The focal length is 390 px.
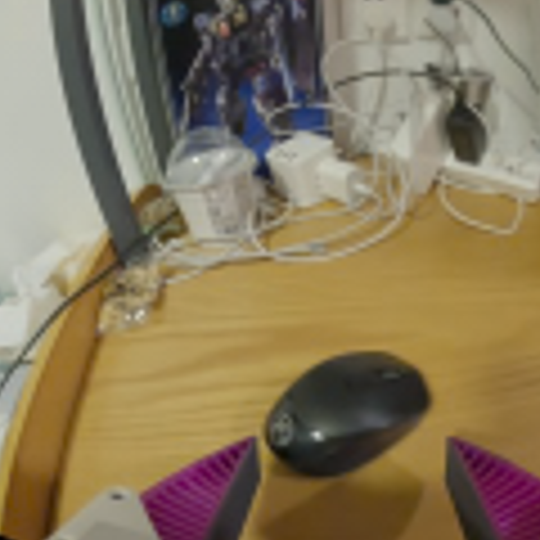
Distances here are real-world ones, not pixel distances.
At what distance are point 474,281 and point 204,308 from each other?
23.4 centimetres

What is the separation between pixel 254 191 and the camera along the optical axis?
40.4cm

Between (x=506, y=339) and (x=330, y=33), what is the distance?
1.395 ft

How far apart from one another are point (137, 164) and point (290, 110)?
0.24 meters

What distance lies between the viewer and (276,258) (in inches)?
14.79

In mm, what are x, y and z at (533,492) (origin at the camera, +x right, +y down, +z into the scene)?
(76, 68, 84)

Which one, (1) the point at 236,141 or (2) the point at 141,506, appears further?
(1) the point at 236,141

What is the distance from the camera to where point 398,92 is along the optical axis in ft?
1.60

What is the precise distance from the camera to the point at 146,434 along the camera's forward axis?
0.833 feet

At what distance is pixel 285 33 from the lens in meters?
0.39

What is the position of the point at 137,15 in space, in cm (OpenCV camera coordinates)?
(-18.5, -31.6, 39.5)

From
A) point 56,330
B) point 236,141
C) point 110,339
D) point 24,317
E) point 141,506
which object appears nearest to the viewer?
point 141,506

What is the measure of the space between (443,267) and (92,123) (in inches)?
13.49

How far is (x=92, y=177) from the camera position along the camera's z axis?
34.9 centimetres

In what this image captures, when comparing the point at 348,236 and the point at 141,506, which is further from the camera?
the point at 348,236

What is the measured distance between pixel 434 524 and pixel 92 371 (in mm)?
289

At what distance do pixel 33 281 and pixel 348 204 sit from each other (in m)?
0.49

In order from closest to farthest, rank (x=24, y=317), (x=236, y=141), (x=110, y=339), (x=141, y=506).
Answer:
(x=141, y=506)
(x=110, y=339)
(x=236, y=141)
(x=24, y=317)

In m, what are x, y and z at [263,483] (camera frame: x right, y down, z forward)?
(-0.009, 0.125, 0.209)

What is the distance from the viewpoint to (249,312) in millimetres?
327

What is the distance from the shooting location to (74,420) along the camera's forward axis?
275mm

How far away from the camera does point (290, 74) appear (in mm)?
416

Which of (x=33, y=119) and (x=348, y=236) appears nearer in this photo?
(x=348, y=236)
